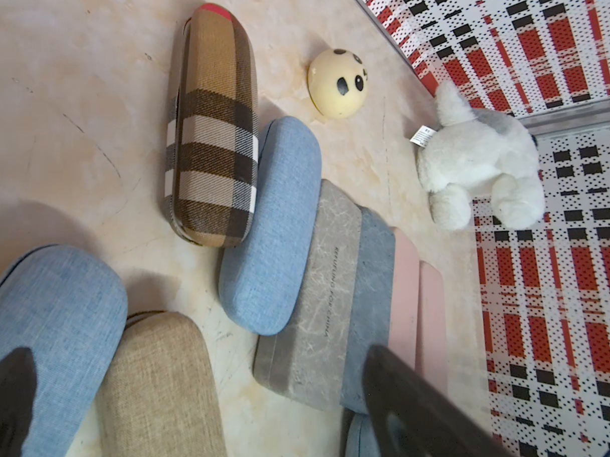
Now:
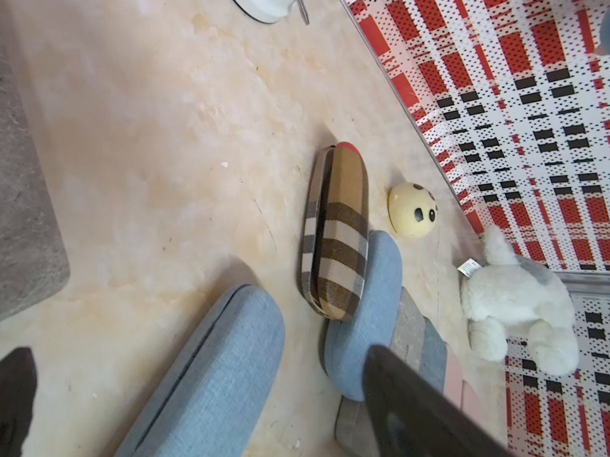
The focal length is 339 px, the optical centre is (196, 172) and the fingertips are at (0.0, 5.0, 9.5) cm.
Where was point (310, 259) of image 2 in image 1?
[171, 177]
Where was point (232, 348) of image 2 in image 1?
out of view
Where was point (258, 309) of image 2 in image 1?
[49, 282]
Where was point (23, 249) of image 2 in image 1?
out of view
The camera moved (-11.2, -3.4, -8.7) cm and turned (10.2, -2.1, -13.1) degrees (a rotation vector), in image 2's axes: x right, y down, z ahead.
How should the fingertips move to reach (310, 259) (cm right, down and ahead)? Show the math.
Same point in image 1: (171, 177)
Lens distortion: small
Corrected for the turn = (171, 177) rotated by (-10.2, 2.1, 13.1) degrees = (176, 233)
Parallax in x = 176 − 310 = -134 px
Pixels from centre = 176 − 196 = -20 px
Depth = (focal length × move right − pixels from centre × move ahead) ÷ parallax = (339 × (-11.2) − (-20) × (-8.7)) ÷ (-134) = (-3796.8 − 174) ÷ (-134) = -3970.8 ÷ (-134) = 29.6 cm
Right of the camera ≈ 9.9 cm
Down from the camera ≈ 7.1 cm
Offset = (right, down, depth) − fingertips = (9.9, 7.1, 29.6) − (0.0, 5.0, 9.5) = (9.9, 2.1, 20.1) cm
Would the fingertips close on that exact spot? no
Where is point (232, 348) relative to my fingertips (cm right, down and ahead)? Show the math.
Same point in image 1: out of view, so can't triangulate
Estimated depth ≈ 20.6 cm
Right of the camera ≈ 2.1 cm
Down from the camera ≈ 10.0 cm
Offset = (right, down, depth) − fingertips = (2.1, 10.0, 20.6) − (0.0, 5.0, 9.5) = (2.1, 5.0, 11.1) cm
Would the fingertips close on that exact spot? no
